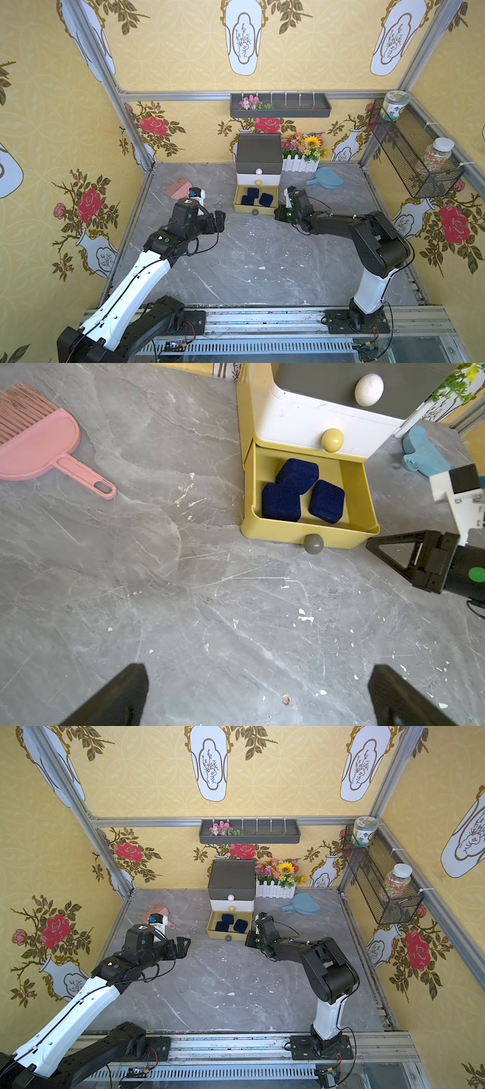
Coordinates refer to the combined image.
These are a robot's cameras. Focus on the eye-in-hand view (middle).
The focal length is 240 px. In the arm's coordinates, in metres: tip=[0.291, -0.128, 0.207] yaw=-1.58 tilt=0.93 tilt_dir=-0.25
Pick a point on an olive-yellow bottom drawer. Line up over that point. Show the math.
Olive-yellow bottom drawer: at (280, 533)
Where the gripper would land: (202, 665)
Error right in the image ≈ 0.095 m
Error up in the image ≈ 0.160 m
Image right, in the arm's axes = (cos(yaw), sin(yaw)) = (cos(-1.58), sin(-1.58)) = (-0.009, -1.000)
Image up, in the arm's axes = (-sin(yaw), cos(yaw)) = (1.000, -0.009)
Move = error right × image right + error up × image up = 0.095 × (-0.009, -1.000) + 0.160 × (1.000, -0.009) = (0.159, -0.096) m
Goal = tip + move = (0.291, -0.128) + (0.159, -0.096) = (0.450, -0.224) m
Length of the move = √(0.159² + (-0.096)²) = 0.186 m
Lined up before the move (within 0.02 m)? 0.186 ≥ 0.02, so no
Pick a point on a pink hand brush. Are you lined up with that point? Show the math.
Pink hand brush: at (23, 444)
Where the gripper would land: (202, 665)
Error right in the image ≈ -0.247 m
Error up in the image ≈ 0.243 m
Image right, in the arm's axes = (cos(yaw), sin(yaw)) = (cos(-1.58), sin(-1.58)) = (-0.009, -1.000)
Image up, in the arm's axes = (-sin(yaw), cos(yaw)) = (1.000, -0.009)
Move = error right × image right + error up × image up = -0.247 × (-0.009, -1.000) + 0.243 × (1.000, -0.009) = (0.245, 0.245) m
Goal = tip + move = (0.291, -0.128) + (0.245, 0.245) = (0.536, 0.117) m
Length of the move = √(0.245² + 0.245²) = 0.346 m
Lined up (within 0.02 m)? 0.346 ≥ 0.02, so no
